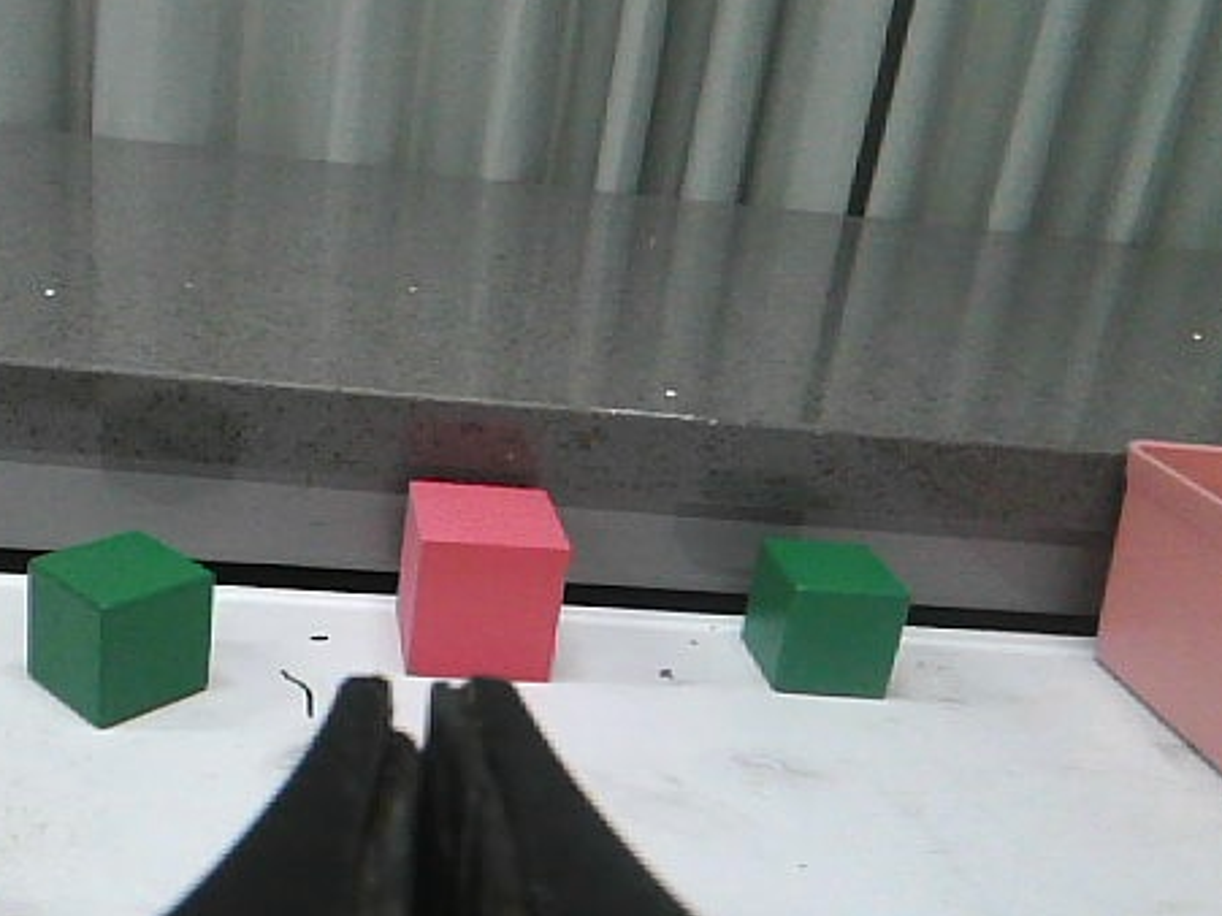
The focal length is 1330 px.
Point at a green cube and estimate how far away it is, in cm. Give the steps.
Pixel: (123, 600)
Edges: (120, 535), (120, 719)
Size in pixels = 719 - 535 = 184 px
Real size ≈ 6.8 cm
Distance = focal length * real size / size in pixels = 1330 * 6.8 / 184 = 49.2 cm
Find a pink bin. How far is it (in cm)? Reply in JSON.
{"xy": [1207, 584], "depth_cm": 53.3}
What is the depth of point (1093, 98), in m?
1.195
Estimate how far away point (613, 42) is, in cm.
113.7
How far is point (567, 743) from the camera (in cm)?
49.5
